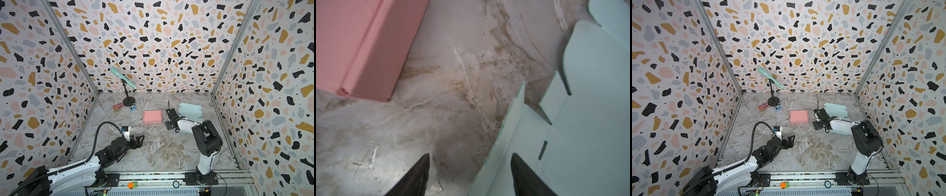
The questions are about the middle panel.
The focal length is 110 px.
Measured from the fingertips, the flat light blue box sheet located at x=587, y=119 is 0.15 meters away.
